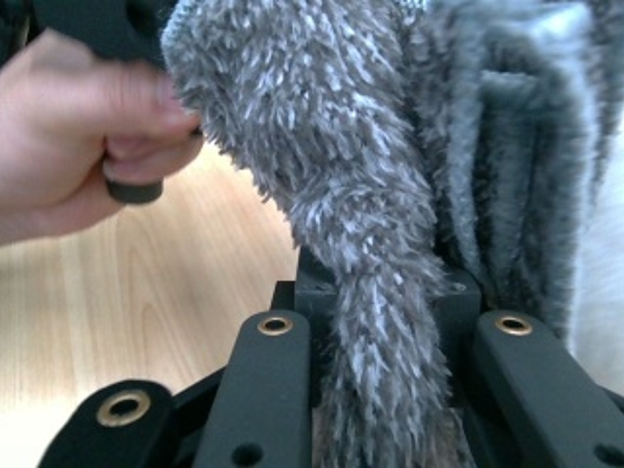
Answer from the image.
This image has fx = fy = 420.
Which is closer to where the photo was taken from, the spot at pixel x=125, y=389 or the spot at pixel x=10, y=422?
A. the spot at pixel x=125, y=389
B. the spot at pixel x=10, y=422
A
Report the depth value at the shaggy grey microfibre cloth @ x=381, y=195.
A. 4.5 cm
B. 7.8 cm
B
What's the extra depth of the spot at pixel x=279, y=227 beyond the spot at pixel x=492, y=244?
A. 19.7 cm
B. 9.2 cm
A
